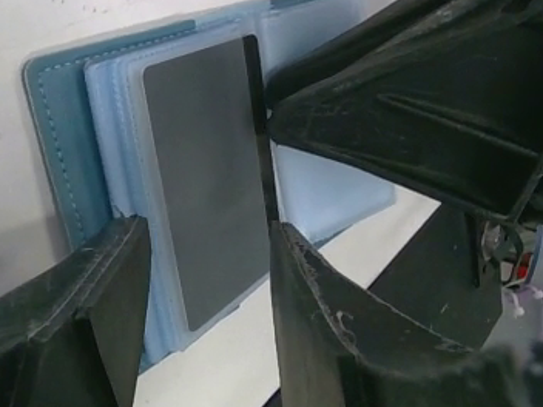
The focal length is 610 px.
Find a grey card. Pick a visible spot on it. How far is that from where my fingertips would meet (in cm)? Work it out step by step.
Where the fingertips would meet: at (207, 227), depth ≈ 15.0 cm
Grey card: at (199, 93), depth ≈ 18.6 cm
Forward = object depth − fingertip depth = 18.6 − 15.0 = 3.6 cm
Right of the fingertips ≈ -0.3 cm
Down from the fingertips ≈ -3.7 cm
Straight-line distance = √(forward² + right² + down²) = √(3.6² + (-0.3)² + (-3.7)²) = 5.2 cm
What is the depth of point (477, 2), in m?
0.177
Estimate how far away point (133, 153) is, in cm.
17.0
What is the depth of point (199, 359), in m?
0.215
